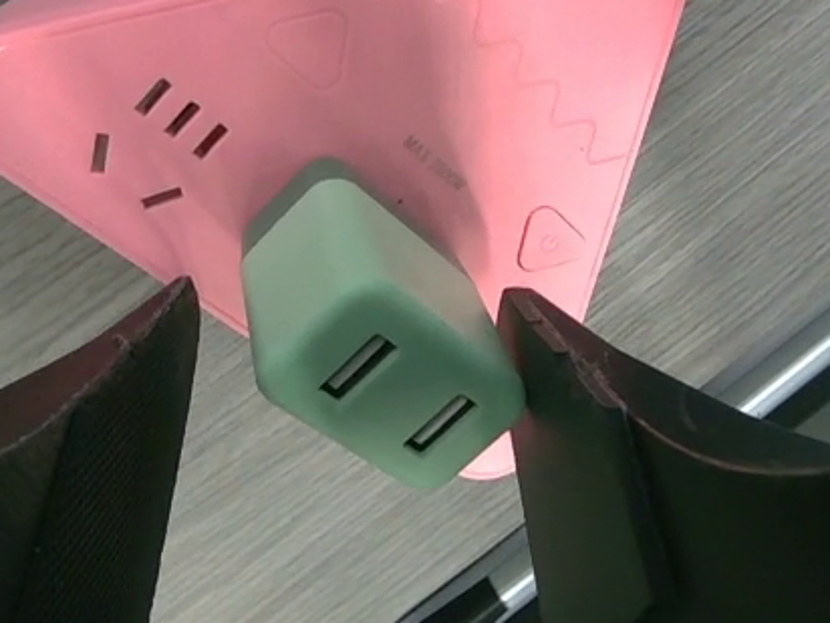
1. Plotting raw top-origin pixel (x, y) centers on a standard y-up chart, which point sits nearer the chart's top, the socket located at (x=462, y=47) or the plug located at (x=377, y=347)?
The plug
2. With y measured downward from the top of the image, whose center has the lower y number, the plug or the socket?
The socket
